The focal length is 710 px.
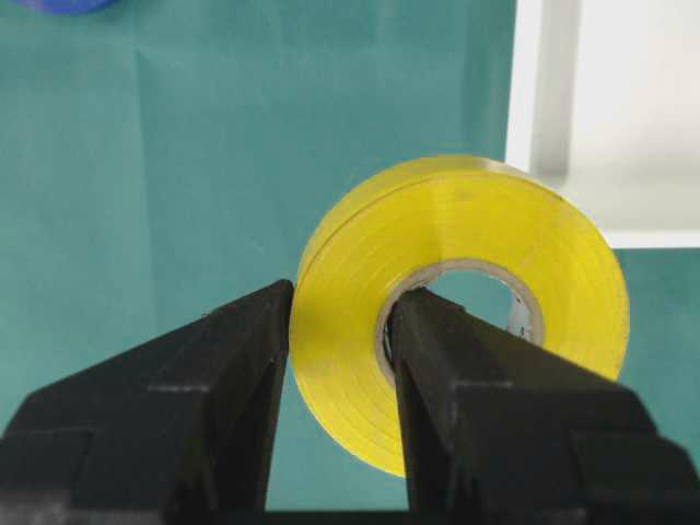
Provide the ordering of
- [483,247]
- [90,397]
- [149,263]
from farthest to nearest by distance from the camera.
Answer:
[149,263] → [483,247] → [90,397]

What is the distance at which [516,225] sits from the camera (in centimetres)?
13.5

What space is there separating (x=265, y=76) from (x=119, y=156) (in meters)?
0.08

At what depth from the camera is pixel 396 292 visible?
14.0 cm

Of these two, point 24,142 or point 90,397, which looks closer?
point 90,397

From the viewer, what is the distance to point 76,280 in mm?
349

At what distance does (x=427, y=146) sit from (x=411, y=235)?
21.5 centimetres

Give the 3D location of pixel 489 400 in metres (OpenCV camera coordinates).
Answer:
(0.017, 0.015, 0.085)

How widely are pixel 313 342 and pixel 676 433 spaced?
12.94 inches

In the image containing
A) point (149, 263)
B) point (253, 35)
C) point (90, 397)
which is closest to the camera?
point (90, 397)

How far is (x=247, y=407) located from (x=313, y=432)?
0.27 metres

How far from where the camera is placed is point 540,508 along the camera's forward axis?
0.253 feet

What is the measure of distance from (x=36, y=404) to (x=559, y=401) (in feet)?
0.20

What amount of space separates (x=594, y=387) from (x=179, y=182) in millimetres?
278

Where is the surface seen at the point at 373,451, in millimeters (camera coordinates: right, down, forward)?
(6, 39, 154)

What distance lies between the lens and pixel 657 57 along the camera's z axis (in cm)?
33.2

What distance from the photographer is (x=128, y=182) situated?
1.101 ft

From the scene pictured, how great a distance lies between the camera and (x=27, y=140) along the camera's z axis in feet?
1.07

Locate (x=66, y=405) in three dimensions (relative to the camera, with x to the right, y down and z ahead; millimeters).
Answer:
(-33, 16, 84)

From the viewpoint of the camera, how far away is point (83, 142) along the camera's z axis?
0.33 m

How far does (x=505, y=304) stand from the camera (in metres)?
0.37

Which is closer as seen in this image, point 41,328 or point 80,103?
point 80,103
